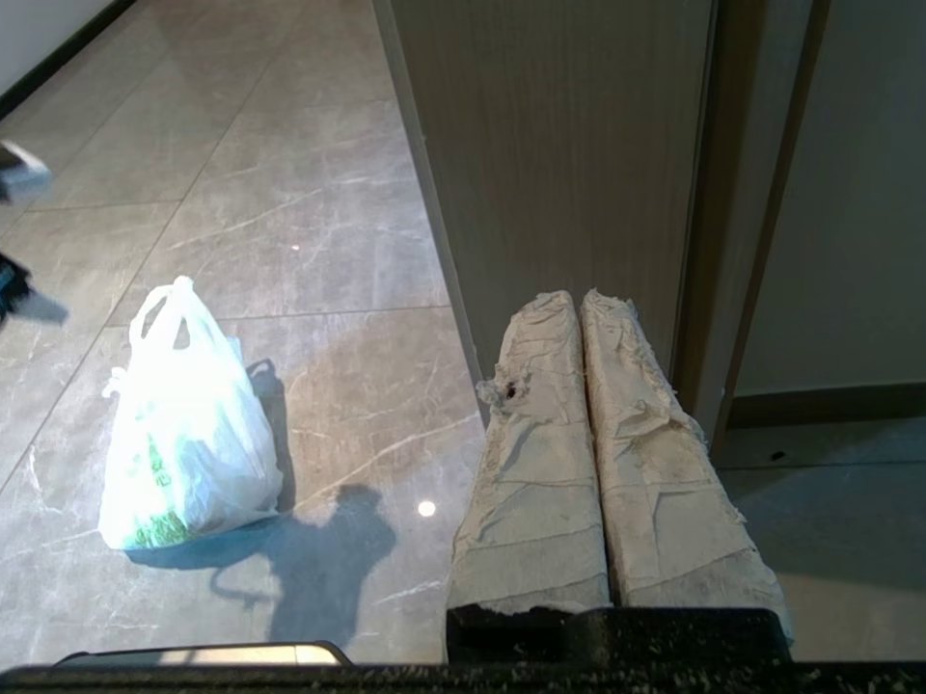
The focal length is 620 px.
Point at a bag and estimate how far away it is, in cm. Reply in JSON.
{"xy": [182, 434], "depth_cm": 77.6}
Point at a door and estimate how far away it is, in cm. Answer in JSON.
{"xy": [560, 144], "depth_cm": 41.2}
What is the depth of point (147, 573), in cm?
86.3
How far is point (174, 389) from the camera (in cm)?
80.2
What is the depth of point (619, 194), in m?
0.443
